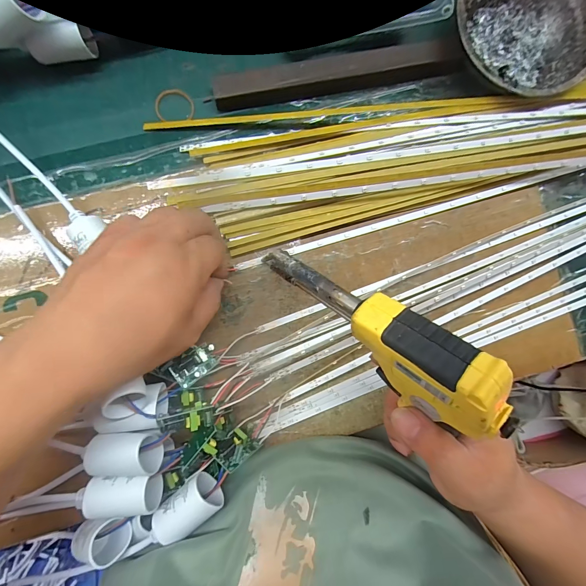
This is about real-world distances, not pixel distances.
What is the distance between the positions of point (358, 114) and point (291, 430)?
0.945ft

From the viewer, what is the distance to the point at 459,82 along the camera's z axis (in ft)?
0.933

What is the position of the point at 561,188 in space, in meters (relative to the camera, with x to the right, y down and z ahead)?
(0.255, -0.099, 0.294)

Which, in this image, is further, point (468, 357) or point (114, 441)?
point (114, 441)

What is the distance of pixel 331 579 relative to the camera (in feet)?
0.642

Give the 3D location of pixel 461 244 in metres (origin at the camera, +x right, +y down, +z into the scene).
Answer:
(0.153, -0.045, 0.283)

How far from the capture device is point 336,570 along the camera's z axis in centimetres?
19.9

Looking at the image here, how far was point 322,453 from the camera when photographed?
26.1cm

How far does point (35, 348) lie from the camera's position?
153 millimetres

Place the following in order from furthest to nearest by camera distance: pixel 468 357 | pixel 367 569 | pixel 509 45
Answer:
pixel 509 45 > pixel 367 569 > pixel 468 357

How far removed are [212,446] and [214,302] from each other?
10.6 centimetres

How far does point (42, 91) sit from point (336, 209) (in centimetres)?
26.5

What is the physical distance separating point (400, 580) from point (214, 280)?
0.234 meters

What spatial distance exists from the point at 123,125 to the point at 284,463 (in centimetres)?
31.6

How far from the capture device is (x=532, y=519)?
0.213 m

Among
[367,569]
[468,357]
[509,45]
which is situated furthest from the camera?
[509,45]

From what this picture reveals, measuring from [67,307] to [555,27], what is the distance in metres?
0.447

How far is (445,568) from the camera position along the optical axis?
20.4 centimetres

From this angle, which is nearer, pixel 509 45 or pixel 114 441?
pixel 114 441

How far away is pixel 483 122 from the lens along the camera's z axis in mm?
264

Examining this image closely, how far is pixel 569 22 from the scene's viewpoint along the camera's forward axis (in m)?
0.273

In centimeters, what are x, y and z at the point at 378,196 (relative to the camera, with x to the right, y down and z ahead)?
(7.4, -8.4, 26.9)

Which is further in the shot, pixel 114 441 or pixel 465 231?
pixel 465 231
